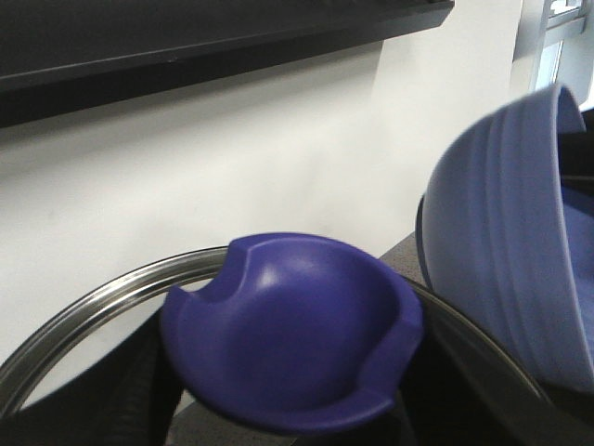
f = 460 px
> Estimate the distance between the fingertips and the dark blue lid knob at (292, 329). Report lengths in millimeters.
Something like 11 millimeters.
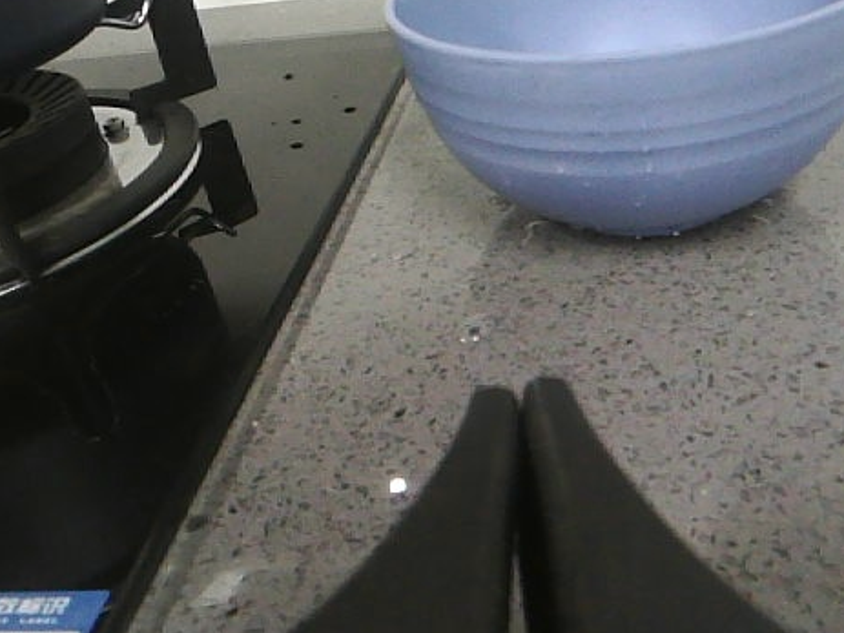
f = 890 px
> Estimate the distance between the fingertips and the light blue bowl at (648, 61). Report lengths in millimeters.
Something like 111 millimeters.
